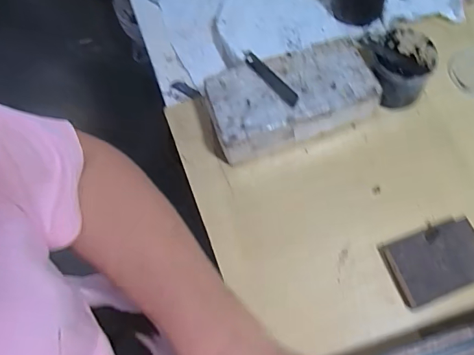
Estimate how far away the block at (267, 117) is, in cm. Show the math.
Endpoints: (211, 123), (371, 71)
True span ≈ 21.7 cm
Span in the image = √((371 - 211)² + (123 - 71)²) = 168 px
Focal length ≈ 420 px
Distance from the camera = focal length · true span / span in the image = 420 · 21.7 / 168 = 54.2 cm
